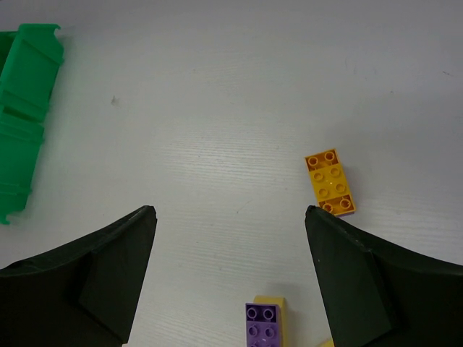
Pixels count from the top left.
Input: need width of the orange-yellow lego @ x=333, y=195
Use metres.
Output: Around 0.030 metres.
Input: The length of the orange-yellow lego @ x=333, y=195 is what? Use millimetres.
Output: Around 61 millimetres.
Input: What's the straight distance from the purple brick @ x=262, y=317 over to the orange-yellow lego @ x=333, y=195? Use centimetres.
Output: Around 13.4 centimetres.
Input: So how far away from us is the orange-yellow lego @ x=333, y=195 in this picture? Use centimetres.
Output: Around 26.5 centimetres.
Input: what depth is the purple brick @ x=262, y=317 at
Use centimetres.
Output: Around 27.0 centimetres.
